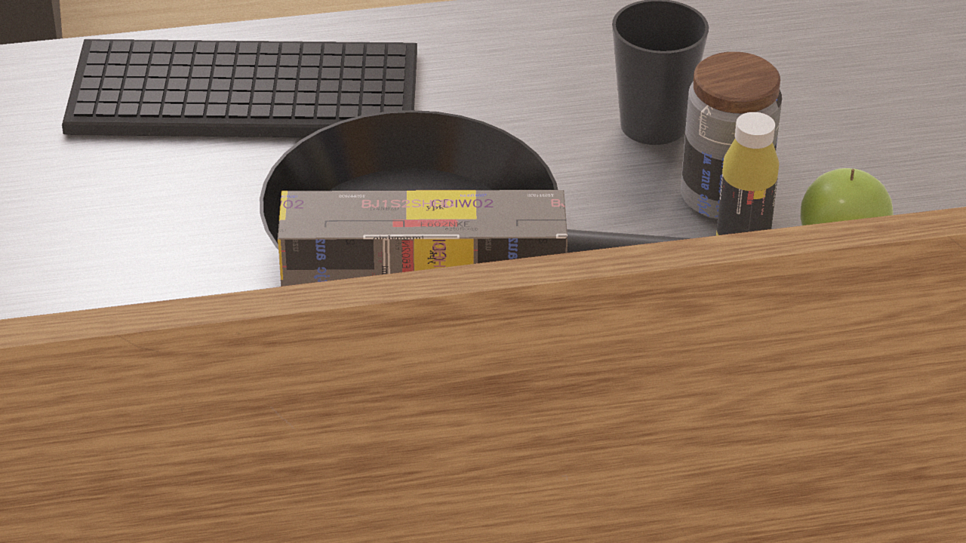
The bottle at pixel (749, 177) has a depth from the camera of 170 cm.
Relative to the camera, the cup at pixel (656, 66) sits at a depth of 181 cm.
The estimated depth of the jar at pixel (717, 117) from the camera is 173 cm.
